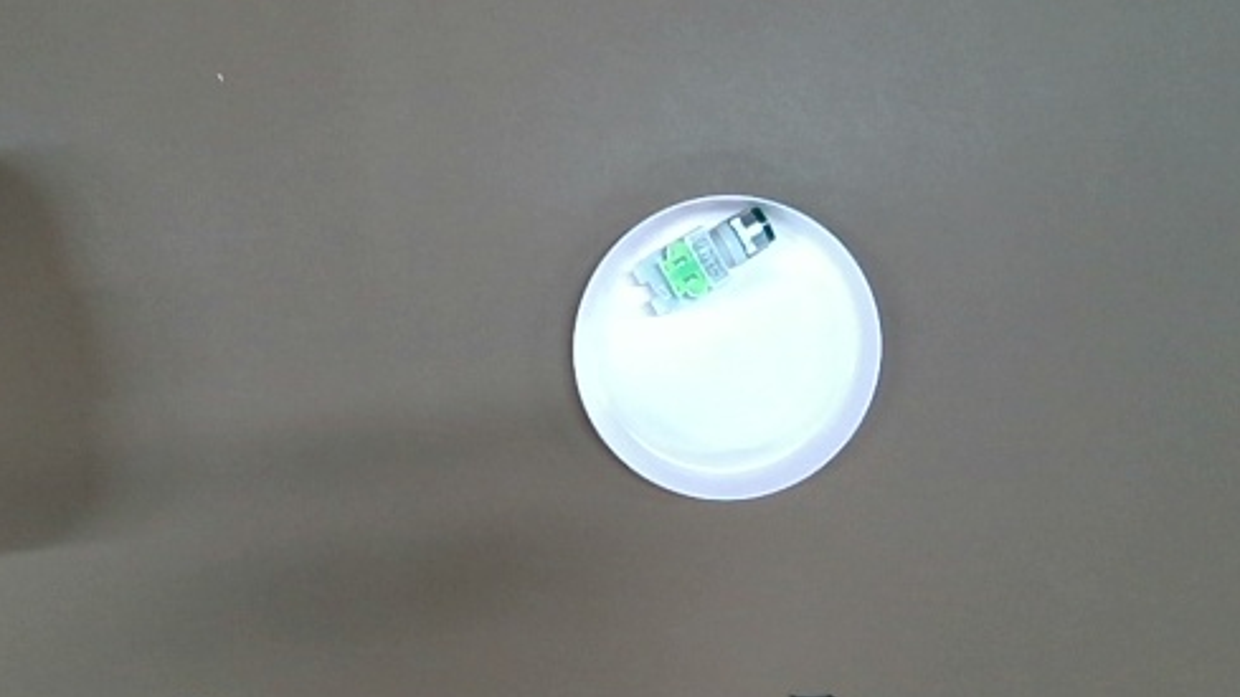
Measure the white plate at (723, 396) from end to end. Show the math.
Actual size ≈ 18.5 cm
Edges: (574, 347), (881, 347)
Apparent size = 881 − 574 = 307 px
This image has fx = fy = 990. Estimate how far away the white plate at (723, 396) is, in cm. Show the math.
Distance = focal length × actual size / apparent size = 990 × 18.5 / 307 = 59.7 cm
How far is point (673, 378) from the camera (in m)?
0.61
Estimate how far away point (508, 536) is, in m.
0.63
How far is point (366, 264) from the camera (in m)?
0.61
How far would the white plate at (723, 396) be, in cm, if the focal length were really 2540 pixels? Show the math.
Distance = focal length × actual size / apparent size = 2540 × 18.5 / 307 = 153.1 cm
